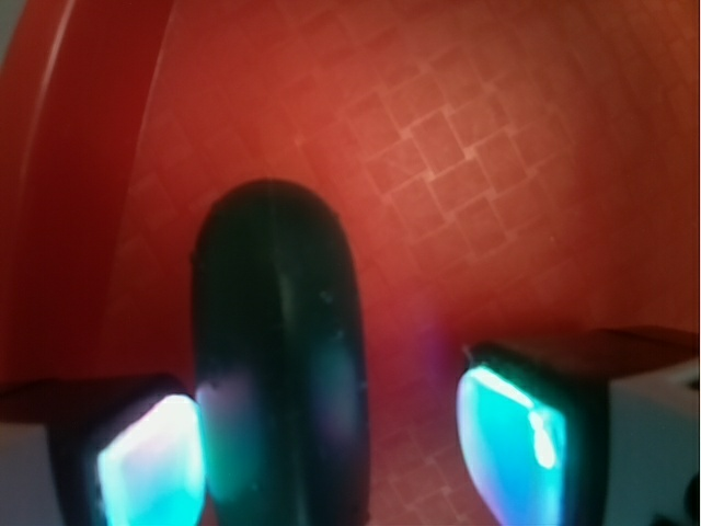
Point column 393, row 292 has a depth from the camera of 8.9 centimeters.
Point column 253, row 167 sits 8.8 centimeters from the camera.
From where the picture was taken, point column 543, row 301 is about 8.8 centimeters away.
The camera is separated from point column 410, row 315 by 8.9 centimeters.
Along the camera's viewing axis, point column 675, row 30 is 8.0 centimeters out.
